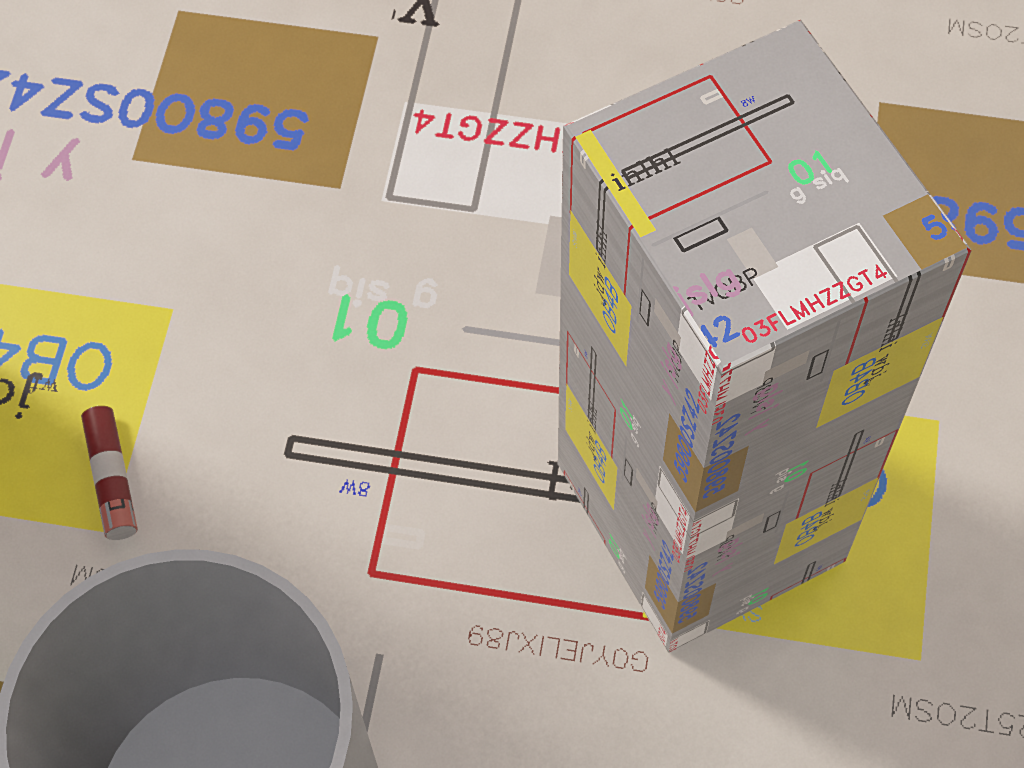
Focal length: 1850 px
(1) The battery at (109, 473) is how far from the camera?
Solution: 58.8 cm
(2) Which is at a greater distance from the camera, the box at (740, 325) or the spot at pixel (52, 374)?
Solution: the spot at pixel (52, 374)
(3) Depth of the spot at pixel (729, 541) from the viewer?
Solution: 50.3 cm
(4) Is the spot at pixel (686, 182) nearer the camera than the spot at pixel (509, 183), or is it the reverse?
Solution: the spot at pixel (686, 182)
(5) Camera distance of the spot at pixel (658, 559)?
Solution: 52.7 cm
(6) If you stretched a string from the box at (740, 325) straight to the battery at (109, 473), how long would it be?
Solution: 26.1 cm
